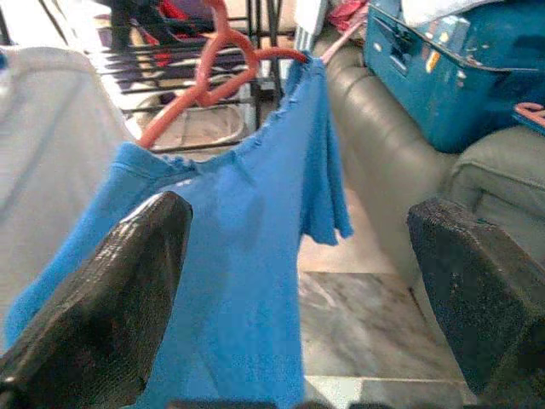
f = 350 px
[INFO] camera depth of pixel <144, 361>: 7.2 centimeters
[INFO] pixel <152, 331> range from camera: 7.5 centimeters
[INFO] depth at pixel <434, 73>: 70.2 centimeters
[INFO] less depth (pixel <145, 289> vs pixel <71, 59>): pixel <145, 289>
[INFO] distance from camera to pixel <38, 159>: 27.9 centimeters
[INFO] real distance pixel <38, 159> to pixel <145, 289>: 27.0 centimeters
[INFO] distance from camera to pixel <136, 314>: 6.7 centimeters
